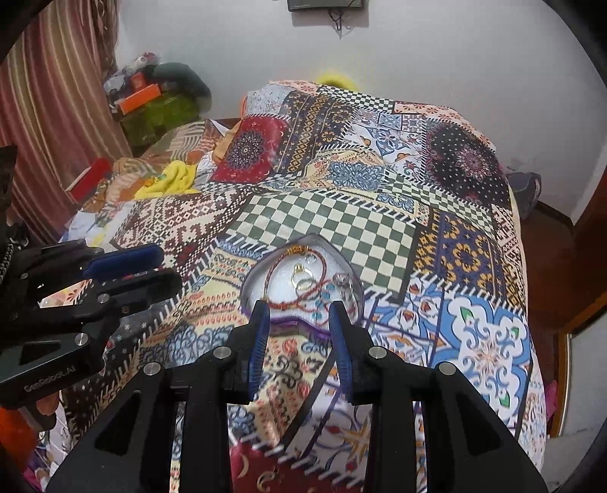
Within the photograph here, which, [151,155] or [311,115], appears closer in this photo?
[311,115]

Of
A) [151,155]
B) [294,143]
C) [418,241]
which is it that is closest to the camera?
[418,241]

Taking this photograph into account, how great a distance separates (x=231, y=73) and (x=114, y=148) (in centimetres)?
103.3

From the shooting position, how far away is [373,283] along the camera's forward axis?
0.22m

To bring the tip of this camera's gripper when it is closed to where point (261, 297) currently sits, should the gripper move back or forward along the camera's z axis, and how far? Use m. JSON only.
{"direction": "forward", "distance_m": 0.061}

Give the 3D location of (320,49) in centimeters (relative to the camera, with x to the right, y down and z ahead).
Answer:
(13.6, -110.3, 92.8)

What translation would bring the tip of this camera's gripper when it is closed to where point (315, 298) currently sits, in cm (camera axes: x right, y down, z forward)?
(1.5, 0.3, 6.3)

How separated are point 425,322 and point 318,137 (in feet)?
1.51

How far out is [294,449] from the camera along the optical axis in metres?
0.12

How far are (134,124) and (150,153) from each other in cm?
61.4

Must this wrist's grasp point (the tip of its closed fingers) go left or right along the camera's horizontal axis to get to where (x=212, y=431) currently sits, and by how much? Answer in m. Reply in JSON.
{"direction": "left", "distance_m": 0.023}

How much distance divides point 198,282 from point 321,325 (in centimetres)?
14.7

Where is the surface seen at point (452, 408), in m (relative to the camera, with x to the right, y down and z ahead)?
(0.047, 0.047, 0.046)

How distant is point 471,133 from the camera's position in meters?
0.45

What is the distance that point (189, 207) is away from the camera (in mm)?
303

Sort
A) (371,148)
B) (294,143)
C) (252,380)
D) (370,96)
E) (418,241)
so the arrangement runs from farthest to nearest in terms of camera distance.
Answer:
(370,96) → (294,143) → (371,148) → (418,241) → (252,380)

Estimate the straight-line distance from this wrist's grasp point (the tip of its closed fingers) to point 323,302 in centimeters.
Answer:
6.3

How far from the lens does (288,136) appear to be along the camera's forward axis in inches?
20.63

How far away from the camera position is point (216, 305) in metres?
0.21

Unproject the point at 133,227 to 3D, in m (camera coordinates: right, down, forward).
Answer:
(-0.258, -0.037, 0.307)

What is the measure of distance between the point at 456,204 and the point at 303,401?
1.529 ft

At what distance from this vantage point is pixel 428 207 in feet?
0.90

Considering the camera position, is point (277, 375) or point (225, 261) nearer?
point (277, 375)

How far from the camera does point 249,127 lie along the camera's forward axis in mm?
547

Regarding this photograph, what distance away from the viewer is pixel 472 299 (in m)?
0.19

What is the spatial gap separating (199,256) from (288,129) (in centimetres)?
41.5
